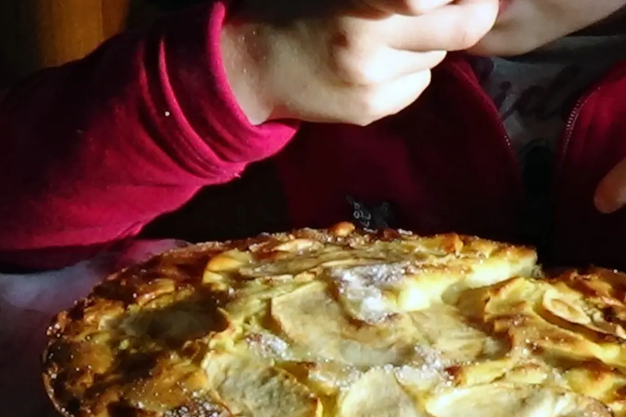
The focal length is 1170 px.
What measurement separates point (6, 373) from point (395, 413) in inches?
11.8

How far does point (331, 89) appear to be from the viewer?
761 millimetres

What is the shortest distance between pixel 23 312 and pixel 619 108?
18.0 inches

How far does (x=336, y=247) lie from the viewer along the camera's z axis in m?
0.75

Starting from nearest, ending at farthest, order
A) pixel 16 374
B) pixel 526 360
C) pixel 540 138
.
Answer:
1. pixel 526 360
2. pixel 16 374
3. pixel 540 138

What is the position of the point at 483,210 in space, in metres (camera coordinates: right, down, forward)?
(0.13, 0.00, 0.91)

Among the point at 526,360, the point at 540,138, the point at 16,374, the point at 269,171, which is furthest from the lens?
the point at 269,171

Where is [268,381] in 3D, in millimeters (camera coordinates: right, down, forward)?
(-22, 85, 572)

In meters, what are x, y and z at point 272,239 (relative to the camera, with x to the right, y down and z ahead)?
(-0.03, 0.02, 0.76)

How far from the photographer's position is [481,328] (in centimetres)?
64

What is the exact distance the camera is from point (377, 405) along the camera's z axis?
21.8 inches

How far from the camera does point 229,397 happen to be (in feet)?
1.85

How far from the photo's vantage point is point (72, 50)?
5.48 feet

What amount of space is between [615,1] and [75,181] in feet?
1.32

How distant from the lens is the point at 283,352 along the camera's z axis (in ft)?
1.96

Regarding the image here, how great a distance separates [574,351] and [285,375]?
0.50ft

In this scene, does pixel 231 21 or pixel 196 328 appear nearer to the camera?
pixel 196 328

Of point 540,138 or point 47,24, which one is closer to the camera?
point 540,138

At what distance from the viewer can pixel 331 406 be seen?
1.82ft

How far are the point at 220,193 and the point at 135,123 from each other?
0.84m

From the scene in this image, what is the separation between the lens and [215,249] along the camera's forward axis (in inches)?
29.4

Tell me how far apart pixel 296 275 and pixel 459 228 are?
28 cm
